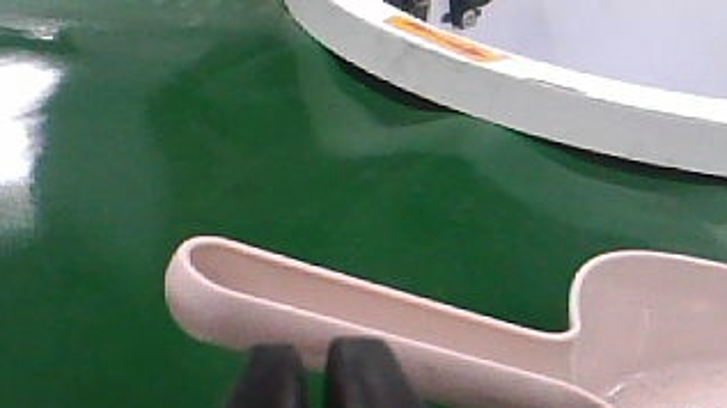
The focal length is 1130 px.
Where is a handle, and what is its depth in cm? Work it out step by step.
Location: (237, 296)
Edges: (166, 275), (581, 390)
Size in pixels = √((581 - 166)² + (390 - 275)²) = 431 px
Physical size ≈ 11.5 cm
Distance from the camera = focal length × physical size / size in pixels = 1130 × 11.5 / 431 = 30.2 cm
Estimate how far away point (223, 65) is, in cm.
70.7
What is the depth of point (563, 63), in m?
1.162
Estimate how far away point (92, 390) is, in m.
0.389
